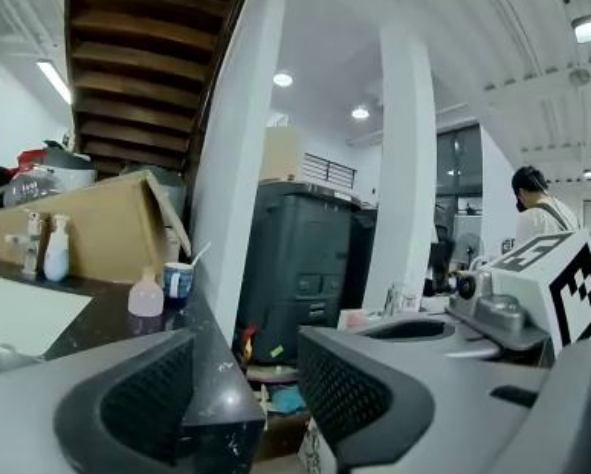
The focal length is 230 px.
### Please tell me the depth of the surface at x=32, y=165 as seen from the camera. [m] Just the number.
0.48

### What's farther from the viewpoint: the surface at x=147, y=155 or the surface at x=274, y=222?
surface at x=147, y=155

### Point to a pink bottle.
x=147, y=295

